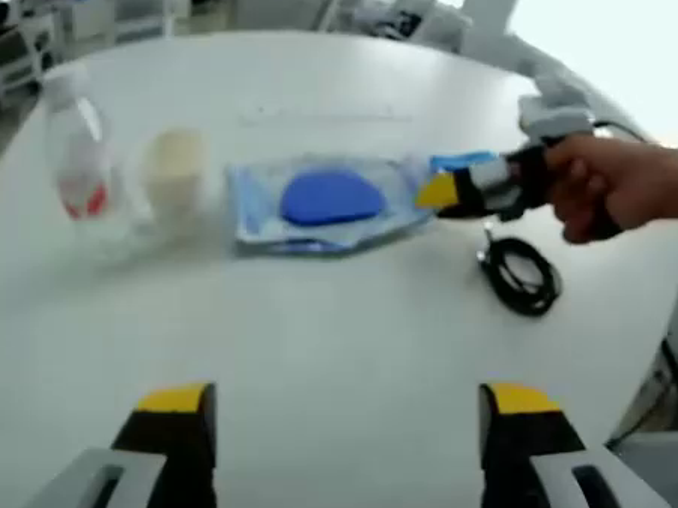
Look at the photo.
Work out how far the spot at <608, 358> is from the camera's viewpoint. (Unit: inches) 10.9 in
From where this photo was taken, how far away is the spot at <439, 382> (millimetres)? 236 mm
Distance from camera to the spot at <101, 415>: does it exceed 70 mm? yes
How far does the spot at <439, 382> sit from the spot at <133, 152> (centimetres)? 43.0 cm
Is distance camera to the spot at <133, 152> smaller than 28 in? yes
